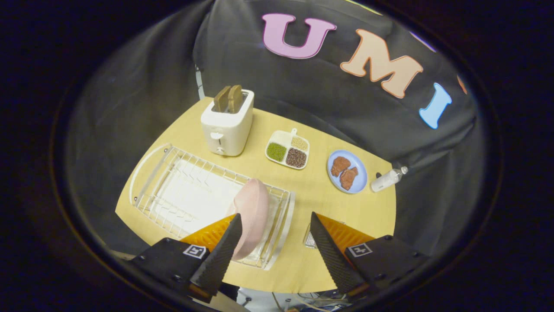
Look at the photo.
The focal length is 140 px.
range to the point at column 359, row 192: 46.4 cm
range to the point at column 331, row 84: 52.5 cm
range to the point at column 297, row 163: 49.6 cm
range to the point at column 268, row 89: 65.7 cm
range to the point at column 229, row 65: 54.1 cm
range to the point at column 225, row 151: 44.4 cm
